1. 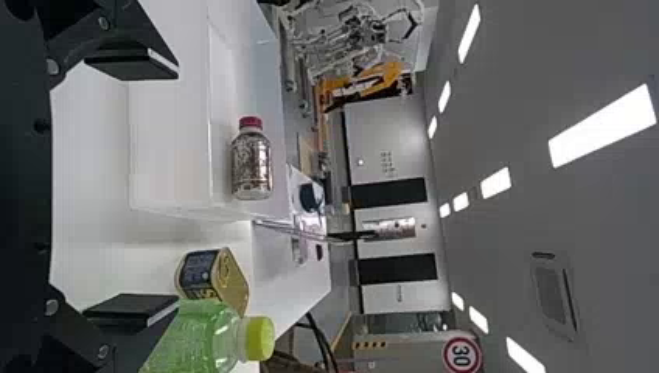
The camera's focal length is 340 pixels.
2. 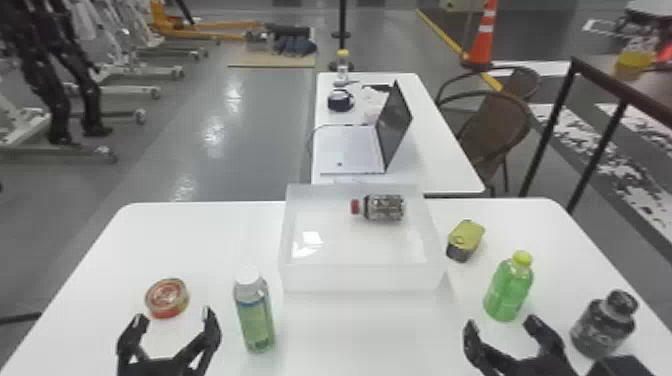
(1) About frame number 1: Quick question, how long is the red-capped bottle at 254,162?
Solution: About 13.4 centimeters.
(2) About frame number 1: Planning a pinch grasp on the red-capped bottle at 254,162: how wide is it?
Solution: Looks like 5.8 centimeters.
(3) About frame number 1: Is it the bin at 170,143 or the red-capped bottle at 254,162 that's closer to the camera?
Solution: It looks like the bin is nearer.
